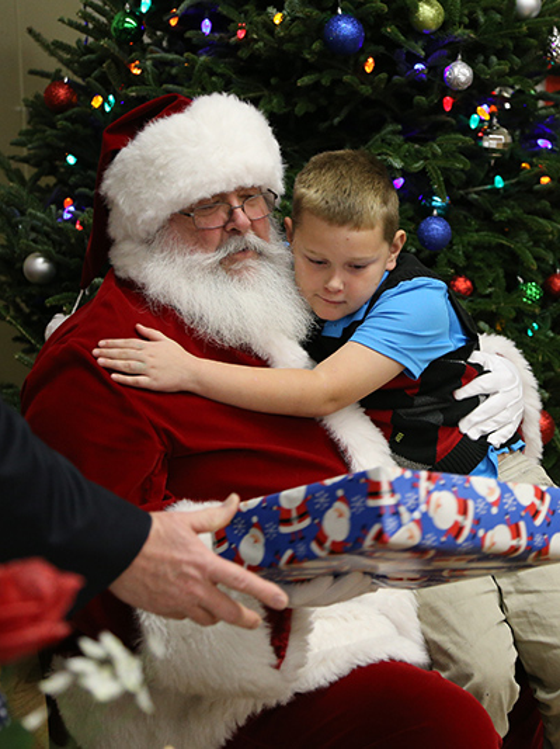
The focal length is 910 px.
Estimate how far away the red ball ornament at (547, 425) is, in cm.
232.8
